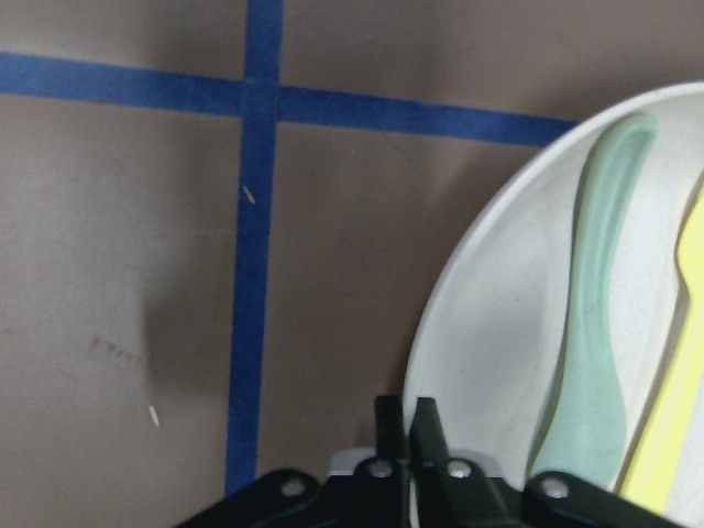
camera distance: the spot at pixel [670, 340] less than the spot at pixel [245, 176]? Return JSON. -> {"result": false}
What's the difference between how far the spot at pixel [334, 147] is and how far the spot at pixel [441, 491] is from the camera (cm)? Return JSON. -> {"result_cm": 6.8}
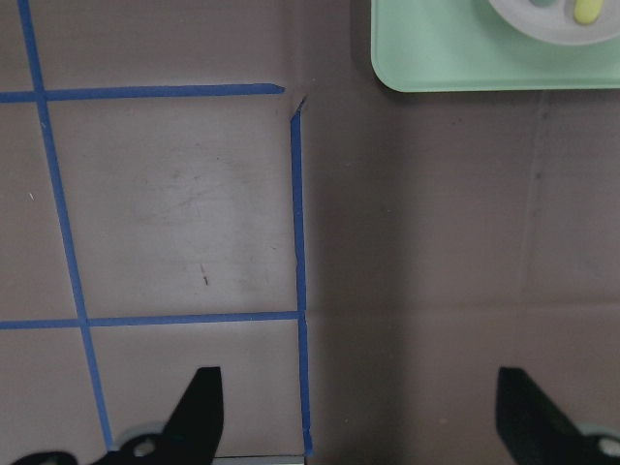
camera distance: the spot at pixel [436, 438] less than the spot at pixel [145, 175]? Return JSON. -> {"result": false}
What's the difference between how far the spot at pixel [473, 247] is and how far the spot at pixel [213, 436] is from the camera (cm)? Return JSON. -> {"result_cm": 36.3}
